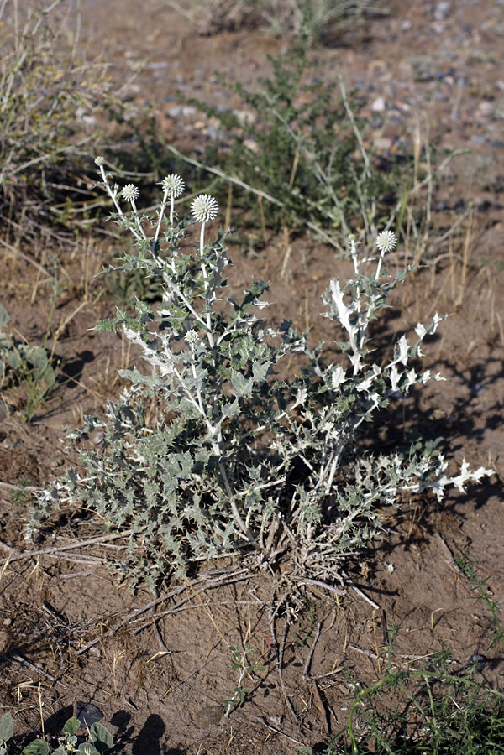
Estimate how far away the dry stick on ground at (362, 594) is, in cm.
287.5
